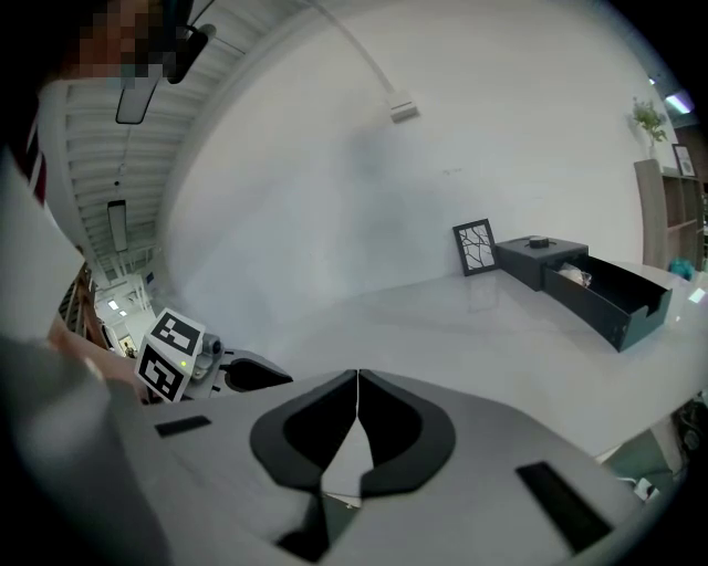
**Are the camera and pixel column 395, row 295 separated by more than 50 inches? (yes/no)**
No.

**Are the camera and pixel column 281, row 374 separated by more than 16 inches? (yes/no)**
No.

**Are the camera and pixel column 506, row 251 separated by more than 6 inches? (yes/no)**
Yes.

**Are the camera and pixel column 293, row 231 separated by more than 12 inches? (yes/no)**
Yes.

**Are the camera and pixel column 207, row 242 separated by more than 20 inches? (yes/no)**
Yes.

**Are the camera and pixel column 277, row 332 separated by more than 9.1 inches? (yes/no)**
Yes.

